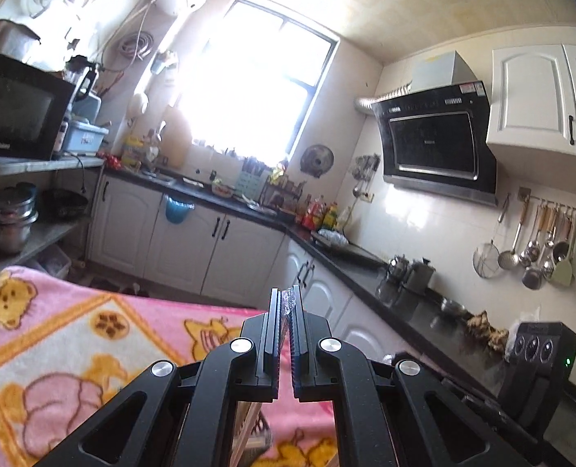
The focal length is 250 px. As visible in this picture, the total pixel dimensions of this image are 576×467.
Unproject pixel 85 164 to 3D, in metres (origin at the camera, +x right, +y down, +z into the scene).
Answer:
(-0.992, -0.349, 0.906)

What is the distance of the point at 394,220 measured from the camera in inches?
61.72

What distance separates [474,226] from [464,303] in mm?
381

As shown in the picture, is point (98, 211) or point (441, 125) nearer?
point (441, 125)

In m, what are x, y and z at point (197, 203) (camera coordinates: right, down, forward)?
(-0.532, -0.179, 1.422)

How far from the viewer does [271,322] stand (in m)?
0.092

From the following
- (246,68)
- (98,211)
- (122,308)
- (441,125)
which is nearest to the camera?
(122,308)

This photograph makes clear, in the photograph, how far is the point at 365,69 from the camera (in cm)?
211.0

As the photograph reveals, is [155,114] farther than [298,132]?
No

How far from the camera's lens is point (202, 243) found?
4.892ft

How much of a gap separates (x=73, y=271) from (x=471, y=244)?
2011 mm

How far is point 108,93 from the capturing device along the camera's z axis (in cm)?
120.4

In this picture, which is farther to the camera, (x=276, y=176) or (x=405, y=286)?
(x=276, y=176)

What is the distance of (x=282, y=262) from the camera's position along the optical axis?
5.200 ft

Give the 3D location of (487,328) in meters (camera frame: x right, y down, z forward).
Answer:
(0.762, 0.356, 0.680)

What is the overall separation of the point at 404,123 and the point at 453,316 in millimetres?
1112

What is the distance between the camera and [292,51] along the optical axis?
1.973 metres

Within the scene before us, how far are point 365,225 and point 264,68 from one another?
164.6 cm

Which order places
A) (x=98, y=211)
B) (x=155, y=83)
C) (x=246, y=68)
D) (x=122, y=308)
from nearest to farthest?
1. (x=122, y=308)
2. (x=98, y=211)
3. (x=155, y=83)
4. (x=246, y=68)

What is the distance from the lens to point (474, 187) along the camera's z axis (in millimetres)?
968

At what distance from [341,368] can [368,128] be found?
243.6cm

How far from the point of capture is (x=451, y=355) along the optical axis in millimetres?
483

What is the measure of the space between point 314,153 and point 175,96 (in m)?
1.281
